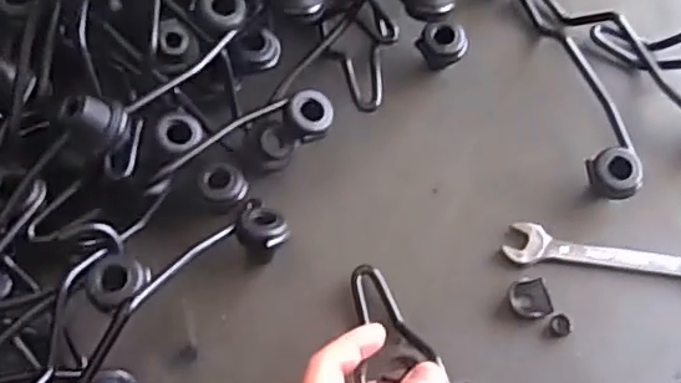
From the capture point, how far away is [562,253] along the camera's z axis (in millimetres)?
449

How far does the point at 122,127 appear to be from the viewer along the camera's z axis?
41.6 centimetres

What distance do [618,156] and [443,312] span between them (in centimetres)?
15.1

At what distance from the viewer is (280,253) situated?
18.52 inches

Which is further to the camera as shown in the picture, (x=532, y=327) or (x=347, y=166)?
(x=347, y=166)

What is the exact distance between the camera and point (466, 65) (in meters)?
0.54

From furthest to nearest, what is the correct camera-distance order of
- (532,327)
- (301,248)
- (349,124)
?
(349,124), (301,248), (532,327)

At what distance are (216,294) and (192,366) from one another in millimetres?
47

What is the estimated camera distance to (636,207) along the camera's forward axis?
1.518ft

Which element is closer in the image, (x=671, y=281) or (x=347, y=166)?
(x=671, y=281)

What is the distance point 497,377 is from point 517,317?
40mm

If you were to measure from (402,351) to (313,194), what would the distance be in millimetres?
130

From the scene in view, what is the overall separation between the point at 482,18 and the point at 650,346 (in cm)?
28.8

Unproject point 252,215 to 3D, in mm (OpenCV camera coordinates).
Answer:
(-55, 16, 460)

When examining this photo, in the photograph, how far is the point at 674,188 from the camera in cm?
46.3

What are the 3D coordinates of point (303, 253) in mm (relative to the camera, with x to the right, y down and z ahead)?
(-24, 41, 473)

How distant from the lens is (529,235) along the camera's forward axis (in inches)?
18.05

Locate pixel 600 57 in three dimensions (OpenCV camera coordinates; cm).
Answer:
(19.5, -10.0, 53.0)

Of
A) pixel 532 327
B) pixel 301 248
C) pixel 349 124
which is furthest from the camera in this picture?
pixel 349 124

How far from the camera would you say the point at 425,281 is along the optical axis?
45.8cm

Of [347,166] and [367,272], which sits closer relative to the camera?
[367,272]

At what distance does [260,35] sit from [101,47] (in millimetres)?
104

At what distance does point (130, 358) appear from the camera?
462 millimetres
